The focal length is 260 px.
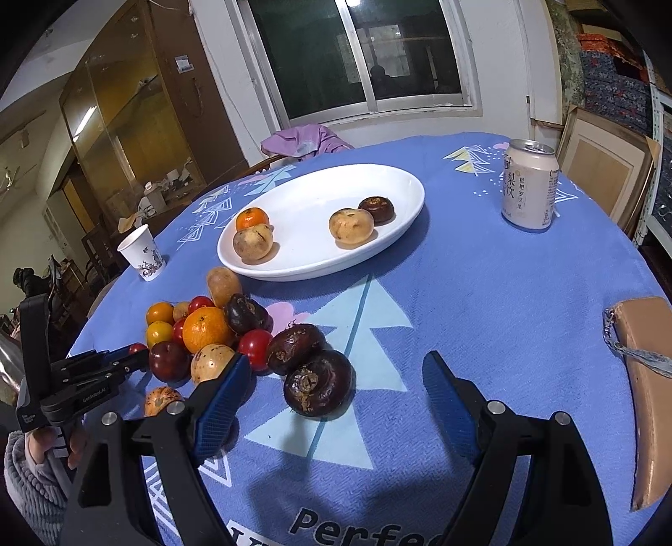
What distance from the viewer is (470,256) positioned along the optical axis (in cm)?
22.0

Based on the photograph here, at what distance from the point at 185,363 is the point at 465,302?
244 mm

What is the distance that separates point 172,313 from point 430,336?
260mm

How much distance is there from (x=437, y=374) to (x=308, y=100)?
162.8cm

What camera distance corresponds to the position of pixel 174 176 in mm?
1389

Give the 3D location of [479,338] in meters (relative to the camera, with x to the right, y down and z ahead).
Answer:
(0.099, 0.036, 0.160)

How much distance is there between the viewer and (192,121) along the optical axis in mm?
943

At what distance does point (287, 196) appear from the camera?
0.388 meters

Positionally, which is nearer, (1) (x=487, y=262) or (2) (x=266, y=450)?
(2) (x=266, y=450)

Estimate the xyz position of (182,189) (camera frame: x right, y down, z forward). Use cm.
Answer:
(-90.3, -56.8, 123.7)

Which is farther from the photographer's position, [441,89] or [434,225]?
[441,89]

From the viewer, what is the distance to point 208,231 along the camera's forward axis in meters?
0.443

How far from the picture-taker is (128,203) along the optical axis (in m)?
1.403

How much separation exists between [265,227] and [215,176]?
46.44 inches

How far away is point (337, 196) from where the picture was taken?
0.366 metres

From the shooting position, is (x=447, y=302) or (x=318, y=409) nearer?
(x=318, y=409)

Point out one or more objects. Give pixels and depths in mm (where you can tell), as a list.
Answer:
- tomato (137,347): 215 mm
- drink can (530,185): 188 mm
- white oval plate (302,269): 208 mm
- tan pouch (646,377)

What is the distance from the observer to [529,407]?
112 millimetres
